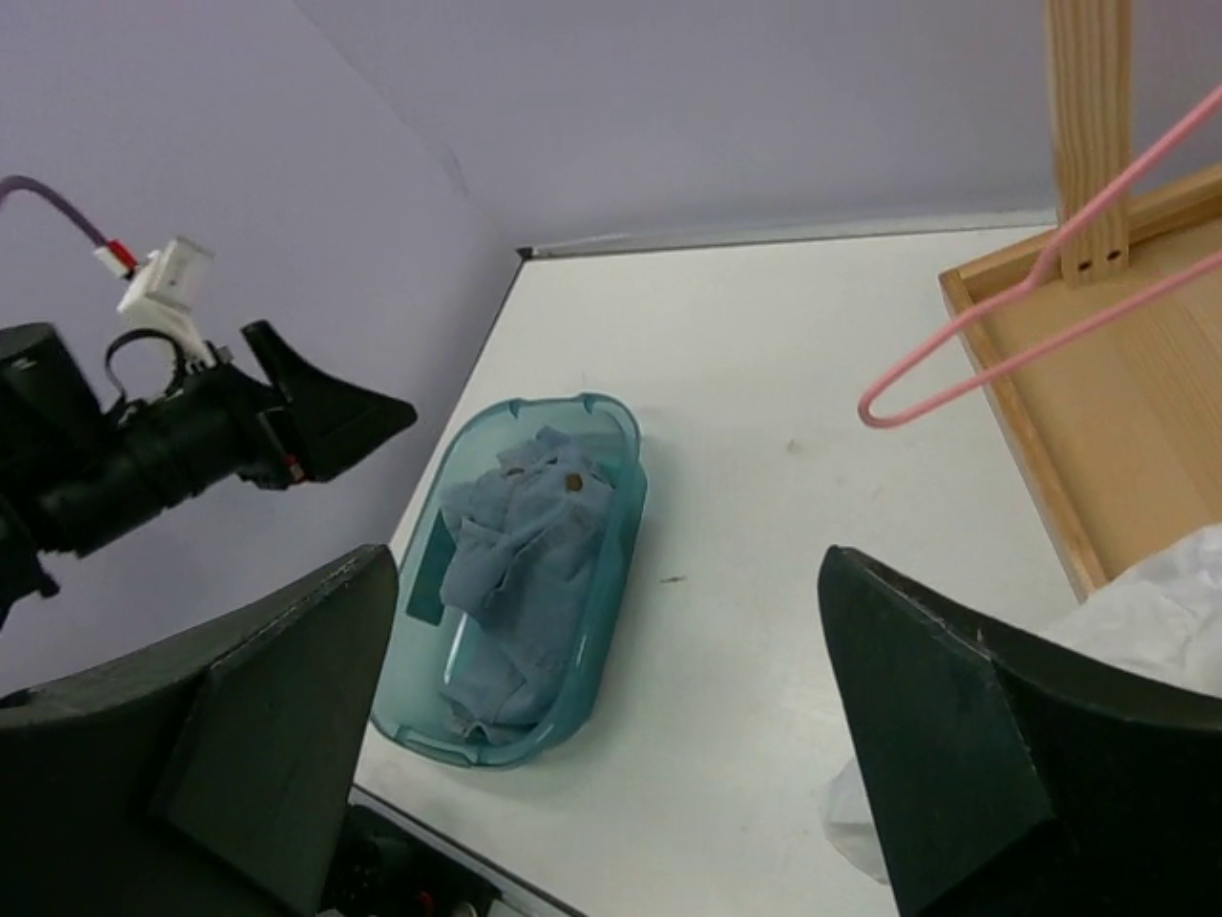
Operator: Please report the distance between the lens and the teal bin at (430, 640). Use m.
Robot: Roughly 0.789 metres from the viewpoint.
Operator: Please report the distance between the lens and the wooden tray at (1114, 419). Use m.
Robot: Roughly 0.580 metres from the viewpoint.
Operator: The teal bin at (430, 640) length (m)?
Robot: It measures roughly 0.366 metres.
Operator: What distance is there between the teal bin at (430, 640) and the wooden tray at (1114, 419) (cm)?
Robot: It comes to 65.6 centimetres.
